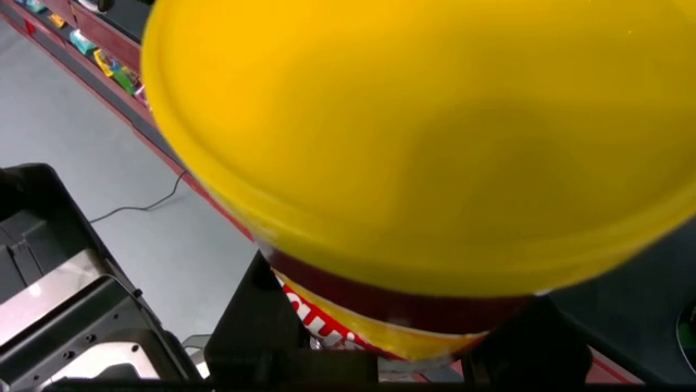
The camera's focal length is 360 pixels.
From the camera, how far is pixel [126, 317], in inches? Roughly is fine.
16 in

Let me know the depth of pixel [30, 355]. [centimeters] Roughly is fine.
39 cm

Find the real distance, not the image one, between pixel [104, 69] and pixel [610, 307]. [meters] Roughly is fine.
1.26 m

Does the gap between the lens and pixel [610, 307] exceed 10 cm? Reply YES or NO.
YES

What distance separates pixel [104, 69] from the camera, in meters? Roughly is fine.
1.03 m

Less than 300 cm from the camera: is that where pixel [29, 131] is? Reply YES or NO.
YES

